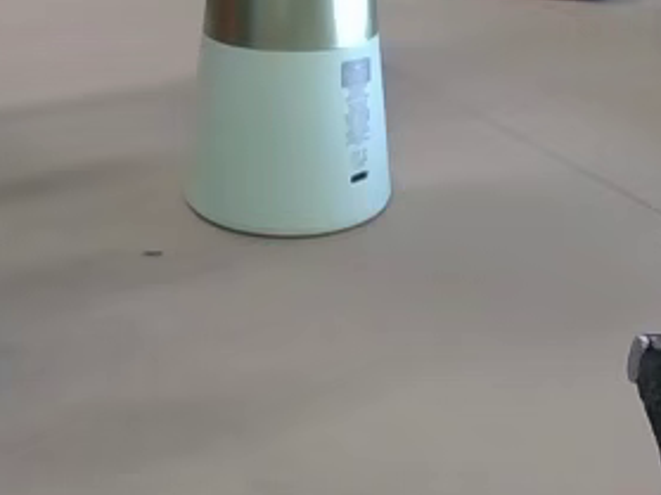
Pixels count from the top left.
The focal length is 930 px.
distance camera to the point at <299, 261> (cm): 32.6
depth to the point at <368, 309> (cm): 30.0
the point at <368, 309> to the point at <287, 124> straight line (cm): 7.5
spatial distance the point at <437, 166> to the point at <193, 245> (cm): 12.1
